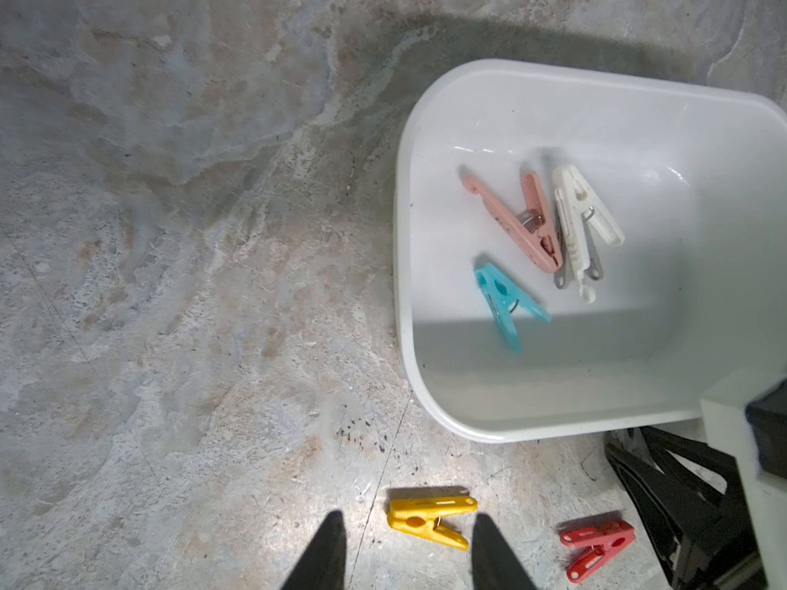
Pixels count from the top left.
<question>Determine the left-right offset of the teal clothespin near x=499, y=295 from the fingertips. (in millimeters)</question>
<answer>57 millimeters right</answer>
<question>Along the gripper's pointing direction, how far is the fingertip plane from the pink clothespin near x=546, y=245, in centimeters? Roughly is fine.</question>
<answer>17 centimeters</answer>
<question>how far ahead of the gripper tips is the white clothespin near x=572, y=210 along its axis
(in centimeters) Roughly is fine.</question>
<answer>18 centimeters</answer>
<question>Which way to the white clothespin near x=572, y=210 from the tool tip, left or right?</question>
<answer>right</answer>
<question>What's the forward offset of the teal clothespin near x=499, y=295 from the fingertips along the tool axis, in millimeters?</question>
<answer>154 millimeters</answer>
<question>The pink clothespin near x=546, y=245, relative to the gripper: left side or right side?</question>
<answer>right</answer>
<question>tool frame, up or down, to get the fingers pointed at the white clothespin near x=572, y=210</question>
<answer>up</answer>
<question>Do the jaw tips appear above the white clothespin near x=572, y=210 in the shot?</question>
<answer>no</answer>
